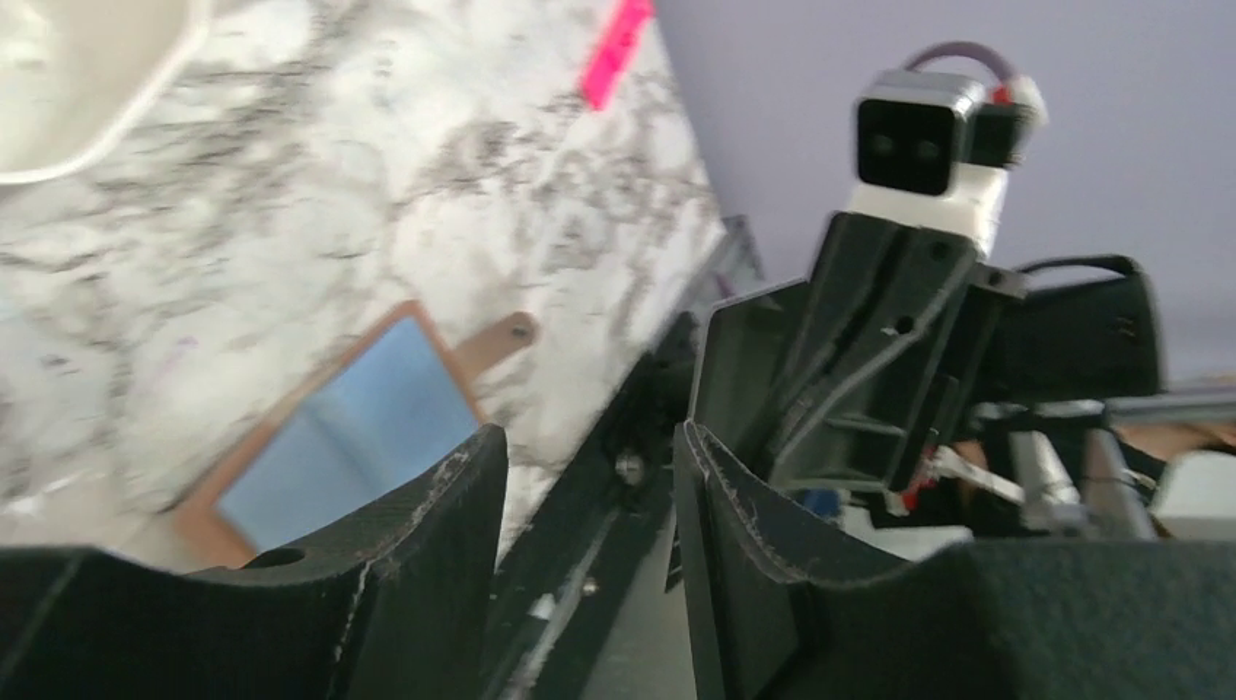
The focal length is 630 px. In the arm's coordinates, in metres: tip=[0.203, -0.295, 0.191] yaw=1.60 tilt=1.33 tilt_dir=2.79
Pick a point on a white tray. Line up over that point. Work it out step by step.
White tray: at (96, 54)
Spot straight below the gripper: (216, 470)
Offset right in the picture: about -0.069 m
Offset up in the picture: about 0.130 m
Picture right, in the arm's axes = (cos(yaw), sin(yaw)) = (cos(1.60), sin(1.60)) = (-0.029, 1.000)
Picture up, in the arm's axes = (-sin(yaw), cos(yaw)) = (-1.000, -0.029)
Move = offset right * picture right + offset up * picture up = -0.069 * (-0.029, 1.000) + 0.130 * (-1.000, -0.029) = (-0.128, -0.073) m
Goal = tip + move = (0.203, -0.295) + (-0.128, -0.073) = (0.075, -0.368) m
Distance to move = sqrt((-0.128)^2 + (-0.073)^2) = 0.147 m
Already lined up (within 0.02 m)? 0.147 >= 0.02, so no
